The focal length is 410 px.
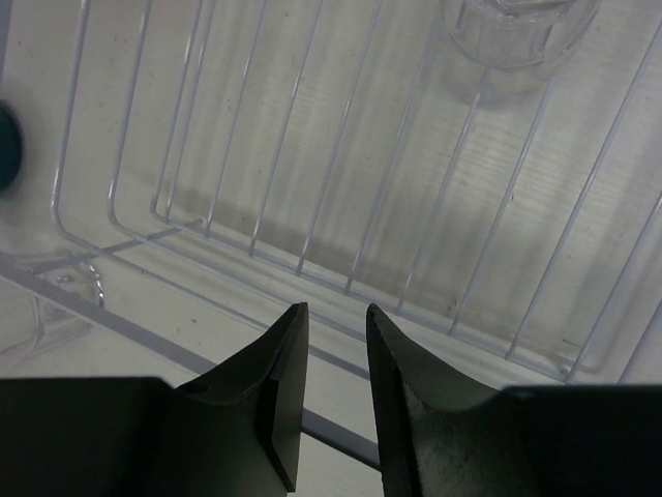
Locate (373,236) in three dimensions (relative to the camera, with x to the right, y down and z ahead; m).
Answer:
(0.020, -0.010, 0.233)

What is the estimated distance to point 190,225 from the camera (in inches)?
10.54

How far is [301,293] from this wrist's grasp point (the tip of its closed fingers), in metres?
0.10

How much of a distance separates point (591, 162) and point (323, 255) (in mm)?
148

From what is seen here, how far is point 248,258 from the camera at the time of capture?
10.15 inches

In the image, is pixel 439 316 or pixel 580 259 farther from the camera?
pixel 439 316

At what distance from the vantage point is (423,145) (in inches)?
8.62

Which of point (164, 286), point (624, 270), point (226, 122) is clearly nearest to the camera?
point (624, 270)

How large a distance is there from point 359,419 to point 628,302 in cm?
16.0

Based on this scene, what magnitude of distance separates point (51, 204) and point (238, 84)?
173 mm

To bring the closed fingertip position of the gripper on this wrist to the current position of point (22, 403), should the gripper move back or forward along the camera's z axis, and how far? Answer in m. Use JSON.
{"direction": "back", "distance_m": 0.116}

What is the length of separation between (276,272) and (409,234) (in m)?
0.09

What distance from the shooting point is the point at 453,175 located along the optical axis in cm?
21.7

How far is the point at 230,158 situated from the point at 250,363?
0.19m

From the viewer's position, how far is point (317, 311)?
0.25 metres

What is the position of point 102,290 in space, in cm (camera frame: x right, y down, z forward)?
(-17.3, 2.6, 29.6)

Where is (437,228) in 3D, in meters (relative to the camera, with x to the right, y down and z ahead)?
(0.053, -0.015, 0.222)

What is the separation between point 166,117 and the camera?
0.864ft

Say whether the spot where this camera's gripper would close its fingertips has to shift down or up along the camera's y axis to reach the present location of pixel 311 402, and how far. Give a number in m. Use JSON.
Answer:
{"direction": "down", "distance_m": 0.075}

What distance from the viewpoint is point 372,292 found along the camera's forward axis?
23.7cm

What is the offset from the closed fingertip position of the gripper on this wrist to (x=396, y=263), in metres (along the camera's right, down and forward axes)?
(0.034, -0.013, 0.082)

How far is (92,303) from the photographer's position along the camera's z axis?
0.29 meters

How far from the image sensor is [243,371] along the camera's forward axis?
0.276 feet

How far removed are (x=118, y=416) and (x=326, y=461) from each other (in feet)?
0.84

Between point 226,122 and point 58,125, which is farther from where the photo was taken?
point 58,125

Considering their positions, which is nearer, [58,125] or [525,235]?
[525,235]

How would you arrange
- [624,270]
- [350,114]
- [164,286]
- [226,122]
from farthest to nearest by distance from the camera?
[164,286] > [226,122] > [350,114] > [624,270]
